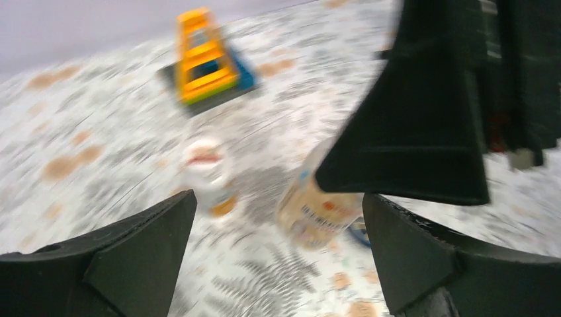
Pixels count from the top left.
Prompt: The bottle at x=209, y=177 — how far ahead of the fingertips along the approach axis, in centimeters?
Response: 8.8 centimeters.

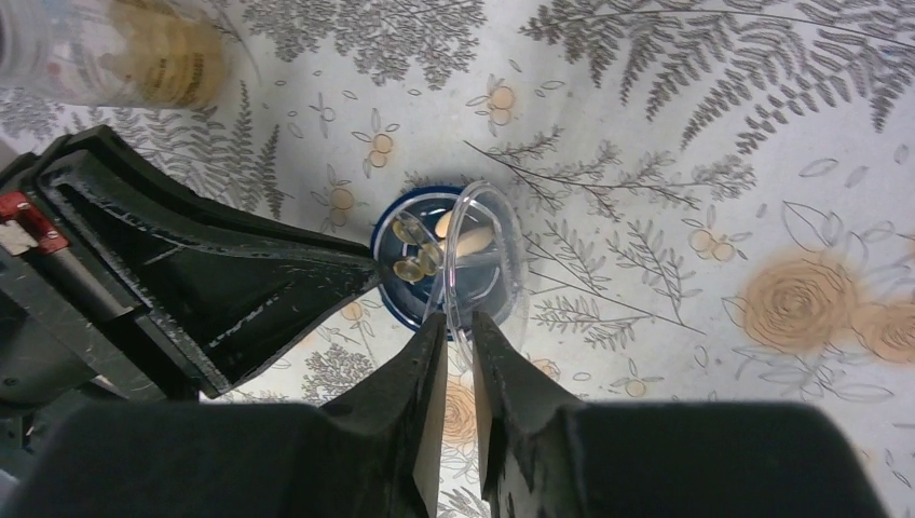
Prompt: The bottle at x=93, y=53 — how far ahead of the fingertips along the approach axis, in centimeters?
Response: 9.4 centimeters.

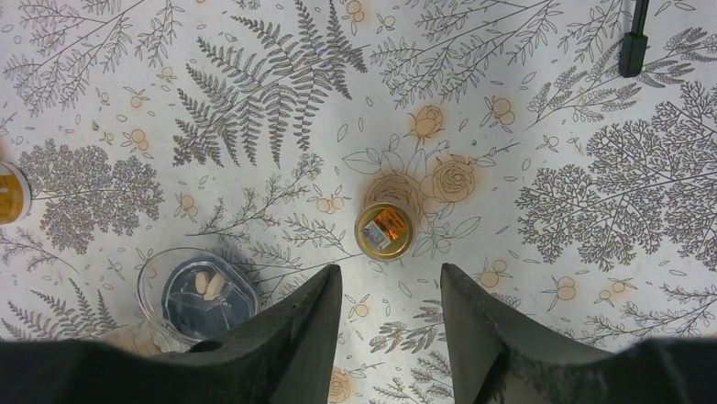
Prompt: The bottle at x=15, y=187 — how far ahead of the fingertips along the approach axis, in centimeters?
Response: 13.4 centimeters.

